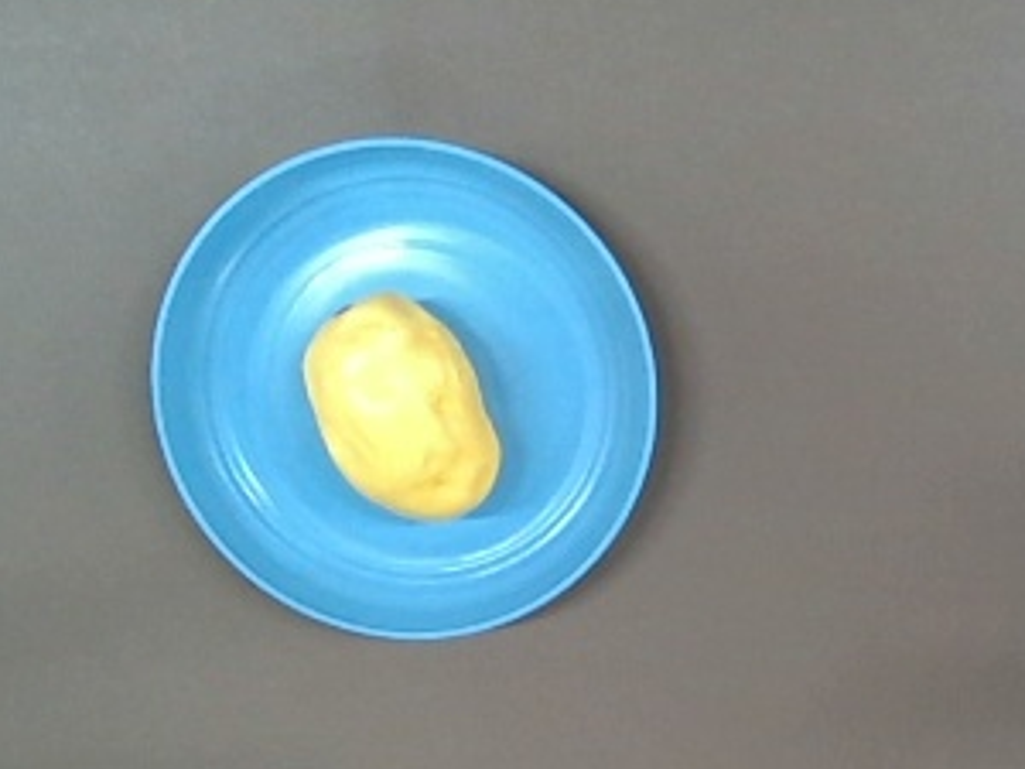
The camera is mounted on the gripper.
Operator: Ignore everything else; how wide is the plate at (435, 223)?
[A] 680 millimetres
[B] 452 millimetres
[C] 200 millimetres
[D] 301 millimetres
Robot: [C]
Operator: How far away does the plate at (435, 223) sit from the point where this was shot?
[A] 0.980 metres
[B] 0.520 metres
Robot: [B]
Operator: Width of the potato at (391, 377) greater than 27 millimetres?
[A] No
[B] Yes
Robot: [B]
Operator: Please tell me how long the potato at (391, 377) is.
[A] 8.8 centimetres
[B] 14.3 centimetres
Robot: [A]
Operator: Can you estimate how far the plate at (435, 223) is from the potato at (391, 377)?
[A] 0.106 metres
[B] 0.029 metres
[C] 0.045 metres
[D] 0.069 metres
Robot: [D]
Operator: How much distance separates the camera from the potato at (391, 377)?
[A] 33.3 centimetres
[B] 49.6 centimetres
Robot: [B]
